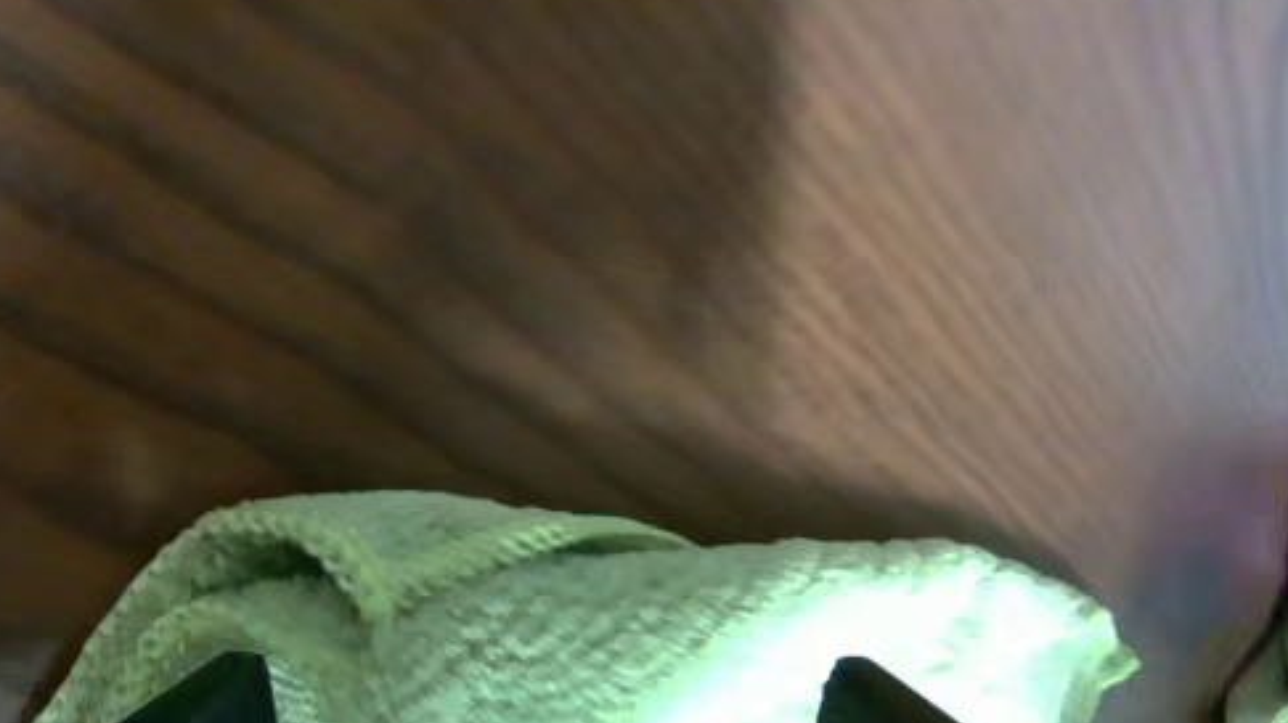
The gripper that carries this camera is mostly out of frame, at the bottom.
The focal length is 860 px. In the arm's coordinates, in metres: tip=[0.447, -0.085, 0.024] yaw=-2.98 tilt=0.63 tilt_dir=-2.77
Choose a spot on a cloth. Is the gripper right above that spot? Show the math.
Cloth: pixel (549, 671)
Spot straight below the gripper: (502, 676)
Offset right in the image ≈ 0.008 m
Offset up in the image ≈ -0.002 m
Image right, in the arm's axes = (cos(yaw), sin(yaw)) = (cos(-2.98), sin(-2.98)) = (-0.987, -0.161)
Image up, in the arm's axes = (-sin(yaw), cos(yaw)) = (0.161, -0.987)
Move = offset right * image right + offset up * image up = 0.008 * (-0.987, -0.161) + (-0.002) * (0.161, -0.987) = (-0.008, 0.001) m
Goal = tip + move = (0.447, -0.085) + (-0.008, 0.001) = (0.439, -0.084) m
Length of the move = sqrt((-0.008)^2 + 0.001^2) = 0.008 m
Lined up (within 0.02 m)? 0.008 < 0.02, so yes
